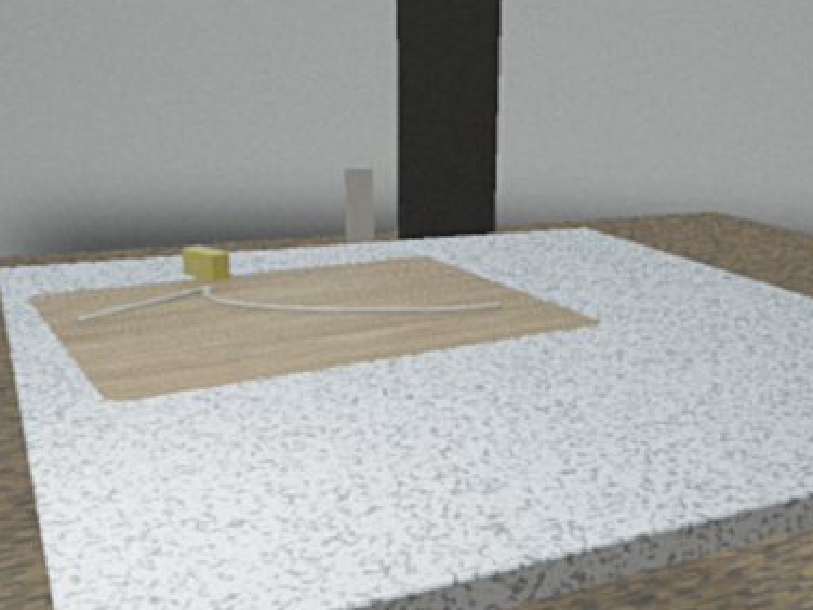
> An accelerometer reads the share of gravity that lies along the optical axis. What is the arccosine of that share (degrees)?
75°
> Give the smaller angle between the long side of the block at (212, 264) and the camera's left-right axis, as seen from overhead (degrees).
42°
